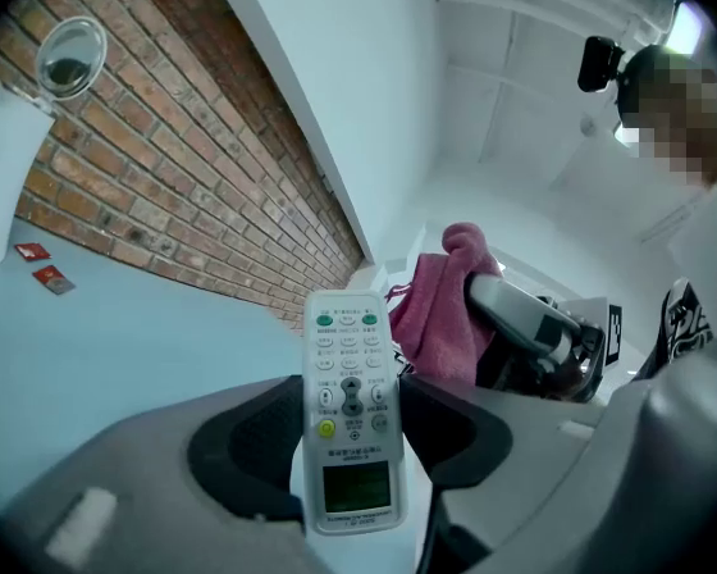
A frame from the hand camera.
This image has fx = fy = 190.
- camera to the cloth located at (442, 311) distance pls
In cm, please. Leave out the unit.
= 11.0
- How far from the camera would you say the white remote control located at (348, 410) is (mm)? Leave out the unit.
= 81
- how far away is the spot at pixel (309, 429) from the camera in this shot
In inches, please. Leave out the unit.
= 3.0
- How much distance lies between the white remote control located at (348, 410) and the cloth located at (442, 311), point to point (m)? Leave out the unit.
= 0.075
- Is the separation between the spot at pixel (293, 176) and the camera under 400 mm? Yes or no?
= no
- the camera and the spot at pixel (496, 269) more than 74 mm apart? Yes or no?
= yes
